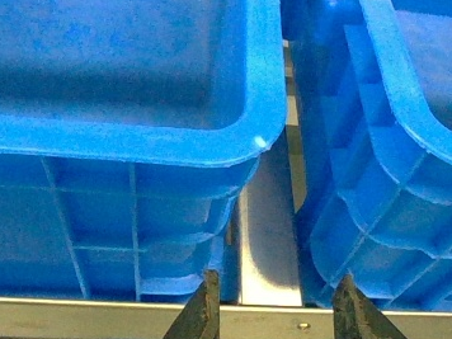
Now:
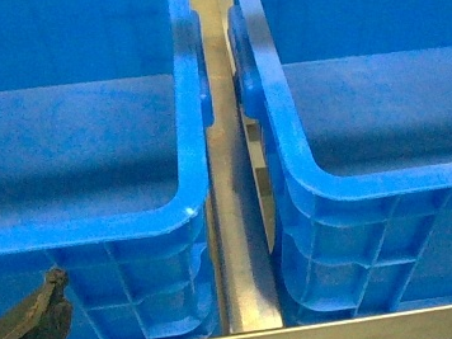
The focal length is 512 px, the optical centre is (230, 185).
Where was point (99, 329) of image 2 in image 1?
[82, 272]
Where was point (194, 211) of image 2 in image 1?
[267, 144]
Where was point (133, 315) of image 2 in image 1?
[132, 263]
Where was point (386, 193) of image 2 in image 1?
out of view
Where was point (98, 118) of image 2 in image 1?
[105, 17]
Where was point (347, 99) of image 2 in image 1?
hidden
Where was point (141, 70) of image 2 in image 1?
out of view
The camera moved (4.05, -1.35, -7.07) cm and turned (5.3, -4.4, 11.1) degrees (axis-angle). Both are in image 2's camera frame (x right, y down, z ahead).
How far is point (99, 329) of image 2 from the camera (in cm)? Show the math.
In image 1: (82, 272)
Lens distortion: small
Without the rotation = (82, 272) rotated by (-5.3, 4.4, -11.1) degrees = (145, 343)
Shift in x = 145 - 99 = 46 px
Pixels from centre = 145 - 230 = -85 px
Depth = (focal length * move right - pixels from centre * move ahead) / shift = (512 * 4.05 - (-85) * (-7.07)) / 46 = (2073.6 - 600.95) / 46 = 1472.65 / 46 = 32.0 cm
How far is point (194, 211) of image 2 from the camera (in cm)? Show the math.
In image 1: (267, 144)
Lens distortion: small
Without the rotation = (267, 144) rotated by (-5.3, 4.4, -11.1) degrees = (302, 181)
Shift in x = 302 - 194 = 108 px
Pixels from centre = 302 - 230 = 72 px
Depth = (focal length * move right - pixels from centre * move ahead) / shift = (512 * 4.05 - 72 * (-7.07)) / 108 = (2073.6 - (-509.04)) / 108 = 2582.64 / 108 = 23.9 cm
